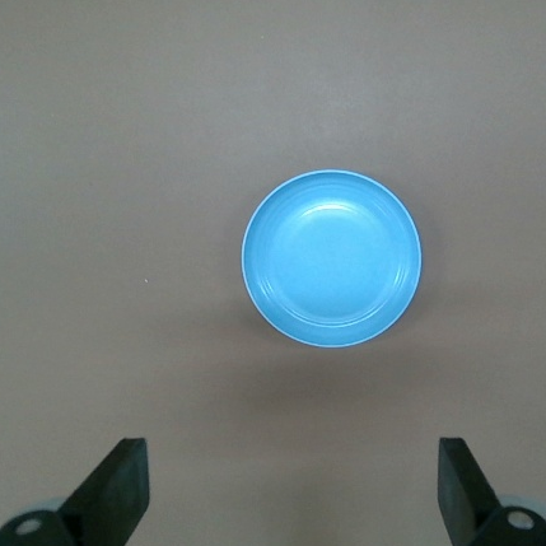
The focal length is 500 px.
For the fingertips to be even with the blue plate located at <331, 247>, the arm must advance 397 mm.
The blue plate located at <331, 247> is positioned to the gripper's right.
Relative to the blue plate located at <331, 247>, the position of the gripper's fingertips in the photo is lower.
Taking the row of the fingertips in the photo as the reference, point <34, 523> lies below it.
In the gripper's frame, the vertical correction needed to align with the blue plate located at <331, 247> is 45 mm up.
